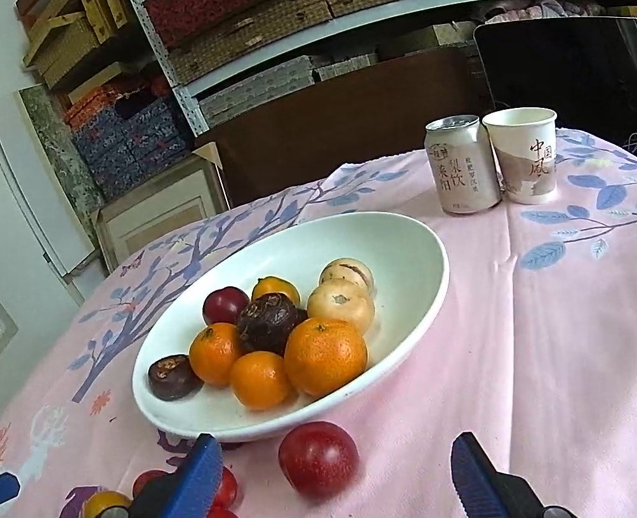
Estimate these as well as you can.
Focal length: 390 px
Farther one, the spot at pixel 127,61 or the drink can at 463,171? spot at pixel 127,61
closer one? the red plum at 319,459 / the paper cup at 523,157 red plum
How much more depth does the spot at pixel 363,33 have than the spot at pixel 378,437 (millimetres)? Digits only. 932
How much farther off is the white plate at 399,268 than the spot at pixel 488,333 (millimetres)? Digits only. 77
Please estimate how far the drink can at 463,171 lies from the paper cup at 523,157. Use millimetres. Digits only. 58
